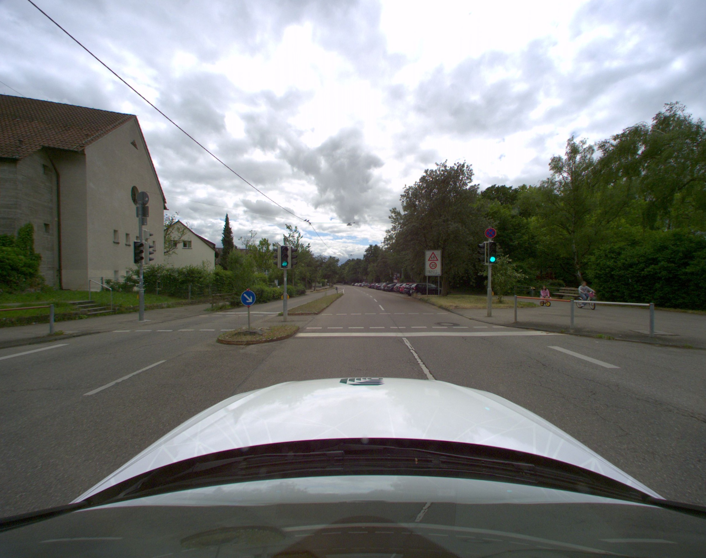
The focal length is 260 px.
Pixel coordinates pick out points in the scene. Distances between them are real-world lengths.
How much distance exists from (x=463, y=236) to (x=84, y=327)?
64.1 feet

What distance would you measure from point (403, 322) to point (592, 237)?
22.6 meters

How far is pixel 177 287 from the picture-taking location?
1739cm

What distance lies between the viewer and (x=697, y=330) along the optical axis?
24.1 feet

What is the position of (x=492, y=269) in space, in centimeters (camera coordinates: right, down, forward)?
(831, -50, 1636)

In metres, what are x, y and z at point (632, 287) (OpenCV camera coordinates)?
(14.59, 0.51, 14.05)

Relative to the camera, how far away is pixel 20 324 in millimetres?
8907

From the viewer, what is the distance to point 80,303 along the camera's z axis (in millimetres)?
11508

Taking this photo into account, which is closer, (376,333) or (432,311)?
(376,333)

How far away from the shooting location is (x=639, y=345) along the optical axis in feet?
20.6

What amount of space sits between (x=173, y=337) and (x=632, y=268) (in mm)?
20709

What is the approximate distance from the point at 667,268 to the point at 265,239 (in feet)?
157

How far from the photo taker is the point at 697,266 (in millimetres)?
11350

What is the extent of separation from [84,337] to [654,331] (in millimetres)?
16172

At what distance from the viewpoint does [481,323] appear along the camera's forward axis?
950cm

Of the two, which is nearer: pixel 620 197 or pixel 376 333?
pixel 376 333

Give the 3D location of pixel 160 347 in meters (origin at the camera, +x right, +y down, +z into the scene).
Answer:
(-4.81, 1.69, 6.42)

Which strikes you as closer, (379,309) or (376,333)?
(376,333)

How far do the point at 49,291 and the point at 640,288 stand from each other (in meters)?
29.5

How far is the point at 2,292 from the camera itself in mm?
10898

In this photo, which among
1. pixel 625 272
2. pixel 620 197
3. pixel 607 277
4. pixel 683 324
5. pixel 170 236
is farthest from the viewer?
pixel 170 236

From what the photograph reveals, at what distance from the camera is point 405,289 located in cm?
2928

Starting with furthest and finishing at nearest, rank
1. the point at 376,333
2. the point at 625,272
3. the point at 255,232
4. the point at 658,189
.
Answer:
the point at 255,232, the point at 625,272, the point at 658,189, the point at 376,333
